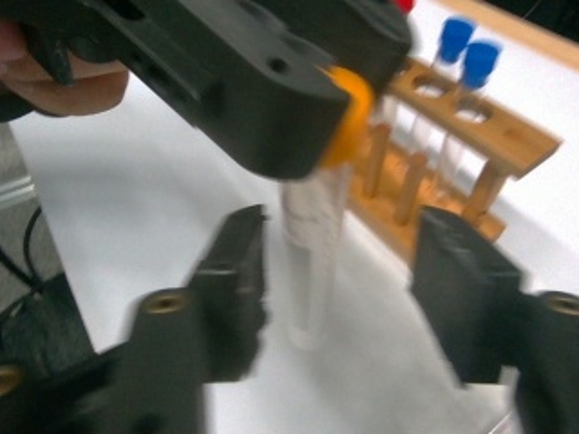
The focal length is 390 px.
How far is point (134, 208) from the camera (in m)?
0.280
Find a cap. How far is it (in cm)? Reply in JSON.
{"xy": [482, 55], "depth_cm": 18.9}
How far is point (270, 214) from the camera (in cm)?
28.0
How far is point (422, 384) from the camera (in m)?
0.207
